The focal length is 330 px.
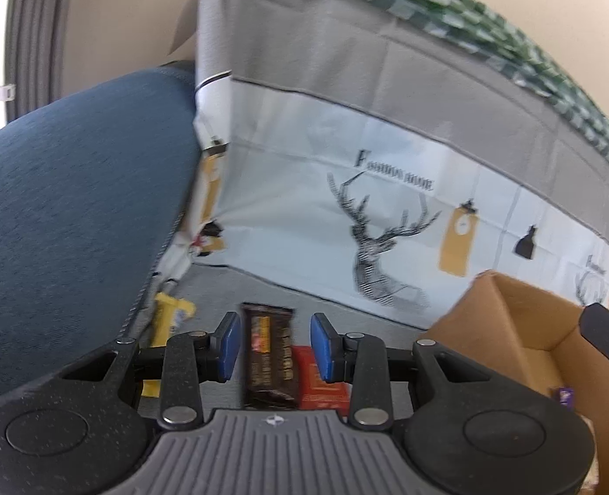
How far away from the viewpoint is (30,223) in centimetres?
13.2

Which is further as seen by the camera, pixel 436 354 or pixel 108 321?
pixel 108 321

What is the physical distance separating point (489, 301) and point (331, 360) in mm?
264

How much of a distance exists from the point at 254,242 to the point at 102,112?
0.842 ft

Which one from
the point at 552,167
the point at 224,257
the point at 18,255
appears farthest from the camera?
the point at 552,167

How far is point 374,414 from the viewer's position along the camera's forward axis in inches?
2.46

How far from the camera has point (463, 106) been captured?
0.450m

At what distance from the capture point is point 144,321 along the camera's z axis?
0.272 meters

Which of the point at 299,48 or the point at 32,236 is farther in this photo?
the point at 299,48

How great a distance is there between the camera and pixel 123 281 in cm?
20.8

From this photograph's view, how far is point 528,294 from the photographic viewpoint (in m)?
0.338

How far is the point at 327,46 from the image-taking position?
1.310 ft

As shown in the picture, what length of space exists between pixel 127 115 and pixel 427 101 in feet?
1.372

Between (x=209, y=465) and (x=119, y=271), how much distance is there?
18.8cm

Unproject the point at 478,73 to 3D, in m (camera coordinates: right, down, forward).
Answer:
(0.292, -0.280, 0.424)

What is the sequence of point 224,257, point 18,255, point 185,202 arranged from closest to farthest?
1. point 18,255
2. point 185,202
3. point 224,257

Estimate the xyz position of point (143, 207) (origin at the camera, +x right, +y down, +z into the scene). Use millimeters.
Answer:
(-126, -31, 233)

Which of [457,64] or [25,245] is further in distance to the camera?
[457,64]

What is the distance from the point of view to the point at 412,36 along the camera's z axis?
40.1 cm

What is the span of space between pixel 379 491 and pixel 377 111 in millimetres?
481

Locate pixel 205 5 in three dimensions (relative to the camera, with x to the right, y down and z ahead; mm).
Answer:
(-120, -313, 321)

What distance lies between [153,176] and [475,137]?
48.5 cm

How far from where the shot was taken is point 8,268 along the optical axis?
0.110m
